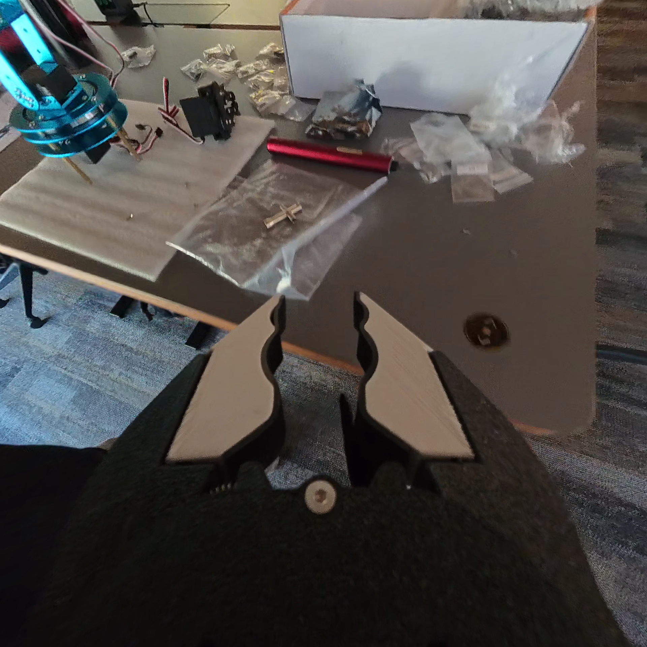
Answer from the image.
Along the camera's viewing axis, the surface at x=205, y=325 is 1486 millimetres out.
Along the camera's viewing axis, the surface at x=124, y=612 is 39 millimetres out.
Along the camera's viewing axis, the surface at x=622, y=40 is 2231 millimetres out.
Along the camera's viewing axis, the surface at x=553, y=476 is 1050 millimetres out.
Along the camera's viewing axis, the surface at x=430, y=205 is 291 millimetres out.
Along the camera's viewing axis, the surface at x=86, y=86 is 331 millimetres out.
